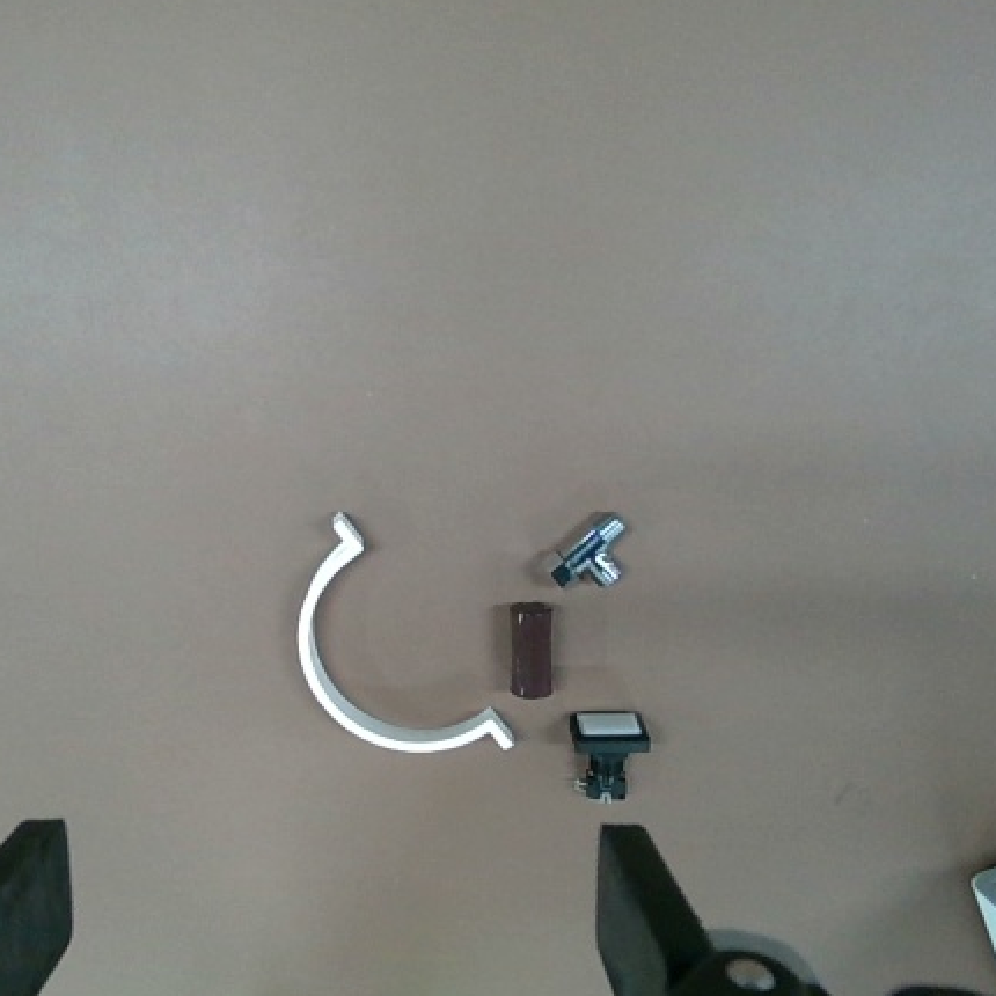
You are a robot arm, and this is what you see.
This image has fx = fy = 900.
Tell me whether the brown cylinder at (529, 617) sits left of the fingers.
no
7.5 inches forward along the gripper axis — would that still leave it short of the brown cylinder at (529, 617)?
yes
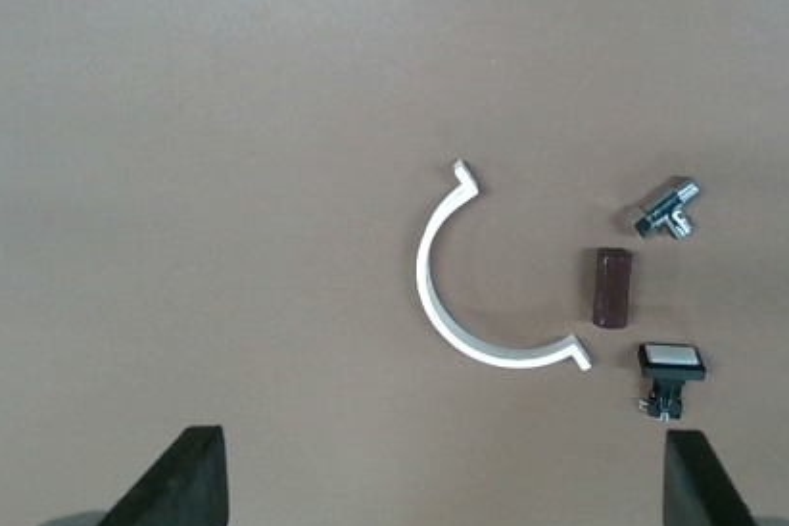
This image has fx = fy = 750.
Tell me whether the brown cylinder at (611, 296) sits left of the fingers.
no
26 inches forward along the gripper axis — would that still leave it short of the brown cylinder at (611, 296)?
no
